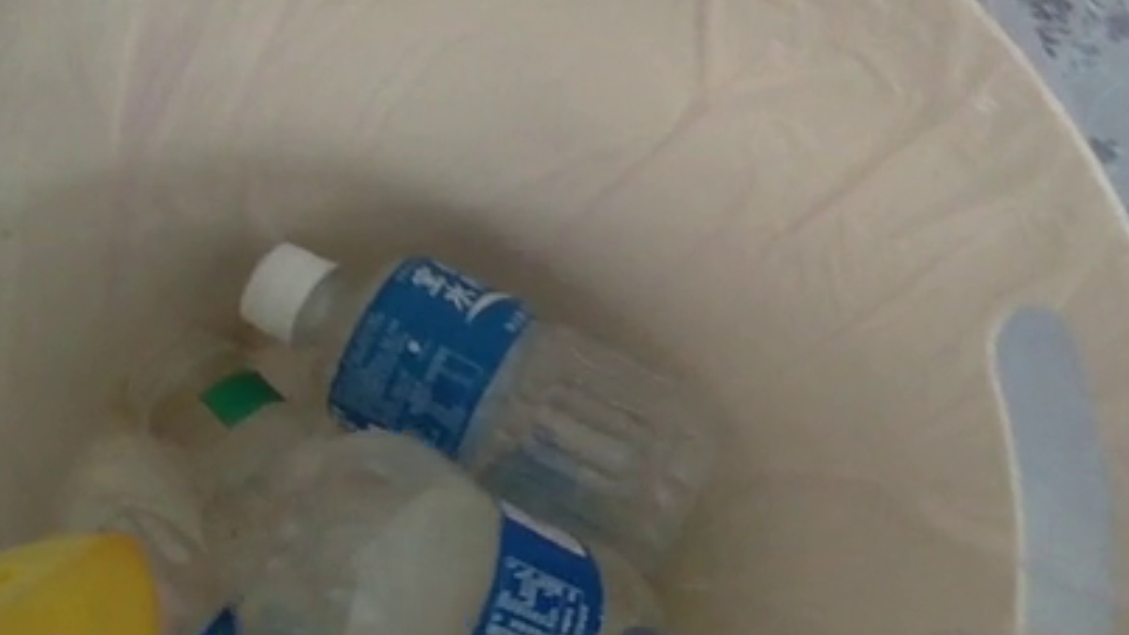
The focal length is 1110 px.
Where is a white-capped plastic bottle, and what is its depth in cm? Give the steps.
Position in the image: (436, 358)
Edge pixels: (253, 277), (697, 489)
Apparent size = √((697 − 253)² + (489 − 277)²) = 492 px
True size ≈ 16.7 cm
Distance from the camera = focal length × true size ÷ apparent size = 1110 × 16.7 ÷ 492 = 37.7 cm
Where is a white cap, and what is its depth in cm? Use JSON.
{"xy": [273, 296], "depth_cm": 37.2}
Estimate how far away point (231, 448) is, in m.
0.378
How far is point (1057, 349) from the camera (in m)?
0.259
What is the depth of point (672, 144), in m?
0.332
